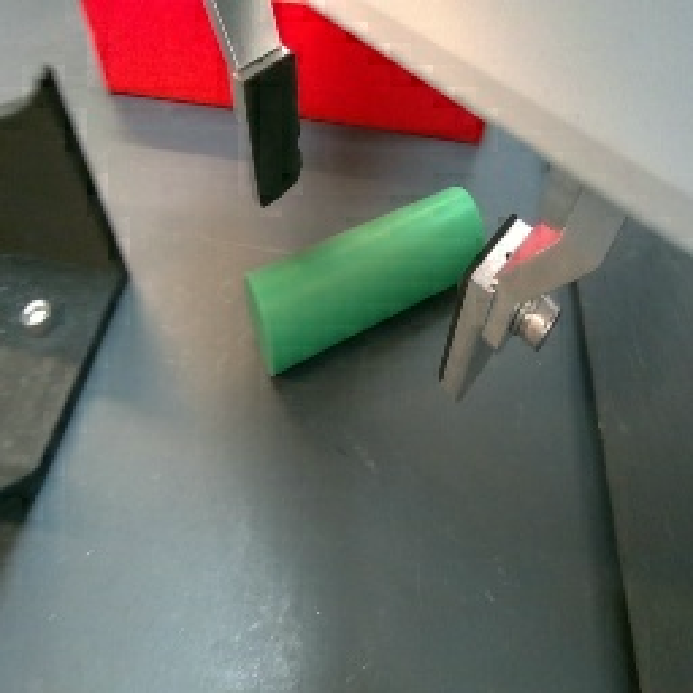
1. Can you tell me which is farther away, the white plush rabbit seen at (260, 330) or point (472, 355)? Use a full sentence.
I can't see the white plush rabbit here.
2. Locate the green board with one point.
I can't see the green board here.
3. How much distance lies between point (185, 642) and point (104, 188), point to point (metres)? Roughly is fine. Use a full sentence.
Between point (185, 642) and point (104, 188), the distance is 0.17 m.
